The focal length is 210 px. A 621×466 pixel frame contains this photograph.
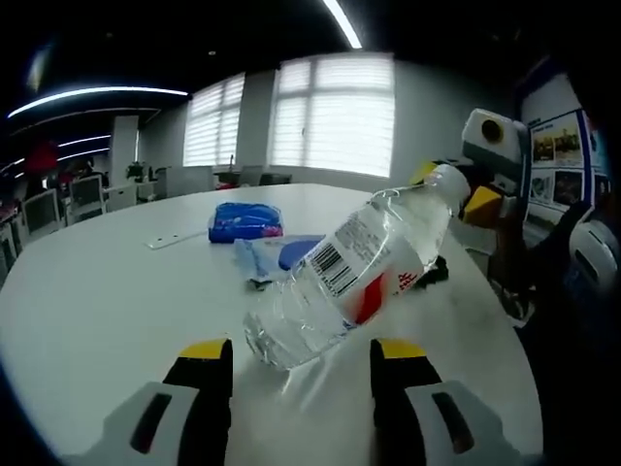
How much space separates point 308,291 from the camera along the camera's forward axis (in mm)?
105

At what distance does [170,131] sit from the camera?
11.323 ft

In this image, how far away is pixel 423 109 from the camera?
164.1 centimetres

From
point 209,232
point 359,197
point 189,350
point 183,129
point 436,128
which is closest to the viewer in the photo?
point 189,350

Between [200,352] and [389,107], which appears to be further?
[389,107]

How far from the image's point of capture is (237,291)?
219 mm

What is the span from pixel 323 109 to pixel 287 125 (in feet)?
1.88

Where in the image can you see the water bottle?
(354, 274)

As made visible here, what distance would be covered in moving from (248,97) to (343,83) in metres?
1.53

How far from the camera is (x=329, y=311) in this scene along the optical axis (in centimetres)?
9.9

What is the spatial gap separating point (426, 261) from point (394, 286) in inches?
0.85

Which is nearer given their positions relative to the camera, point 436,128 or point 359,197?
point 359,197

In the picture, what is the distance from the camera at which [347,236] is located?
0.10 meters

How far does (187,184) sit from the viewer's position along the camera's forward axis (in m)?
1.64

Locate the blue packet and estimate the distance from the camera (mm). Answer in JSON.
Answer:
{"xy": [245, 220], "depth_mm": 357}

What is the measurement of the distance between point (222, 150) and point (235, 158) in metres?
0.38

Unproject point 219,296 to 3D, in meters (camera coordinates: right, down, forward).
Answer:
(-0.096, 0.055, 0.207)

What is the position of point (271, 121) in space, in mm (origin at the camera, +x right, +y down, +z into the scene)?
(-519, -1784, 2539)

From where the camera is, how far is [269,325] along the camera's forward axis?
0.361ft
